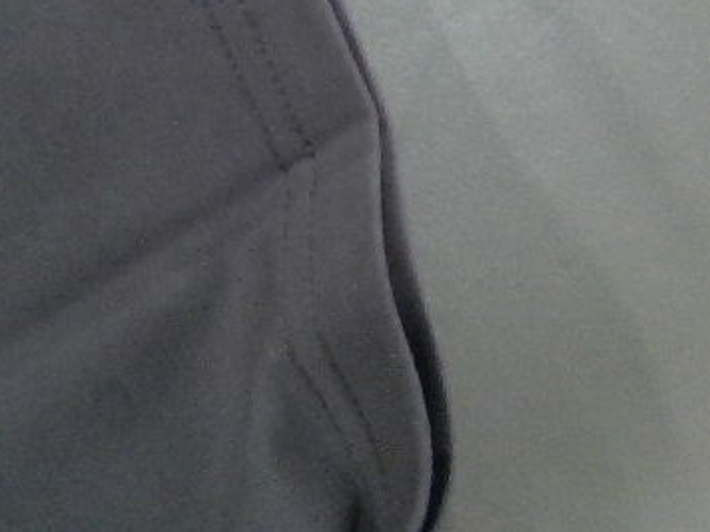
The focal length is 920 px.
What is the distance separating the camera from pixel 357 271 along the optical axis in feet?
0.551

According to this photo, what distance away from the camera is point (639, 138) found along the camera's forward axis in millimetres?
173

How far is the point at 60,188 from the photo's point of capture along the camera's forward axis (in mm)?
166

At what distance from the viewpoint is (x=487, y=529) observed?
6.90 inches

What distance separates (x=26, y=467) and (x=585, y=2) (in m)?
0.134

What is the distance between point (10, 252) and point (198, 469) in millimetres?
53

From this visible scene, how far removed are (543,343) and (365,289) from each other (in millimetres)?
34

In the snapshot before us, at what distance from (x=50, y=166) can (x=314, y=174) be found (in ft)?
0.161

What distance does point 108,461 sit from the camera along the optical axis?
0.169 metres

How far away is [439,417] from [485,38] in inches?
2.77

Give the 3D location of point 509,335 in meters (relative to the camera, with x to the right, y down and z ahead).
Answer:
(0.028, 0.012, 0.174)

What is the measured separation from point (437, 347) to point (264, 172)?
45 mm

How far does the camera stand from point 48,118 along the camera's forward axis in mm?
166

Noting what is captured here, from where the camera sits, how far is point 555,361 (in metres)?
0.174

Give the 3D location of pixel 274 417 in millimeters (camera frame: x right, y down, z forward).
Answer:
(-14, 27, 166)

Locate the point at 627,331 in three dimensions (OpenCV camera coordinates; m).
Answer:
(0.049, 0.012, 0.174)

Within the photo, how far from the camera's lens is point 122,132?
0.544 ft

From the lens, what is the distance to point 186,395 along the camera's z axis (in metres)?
0.168
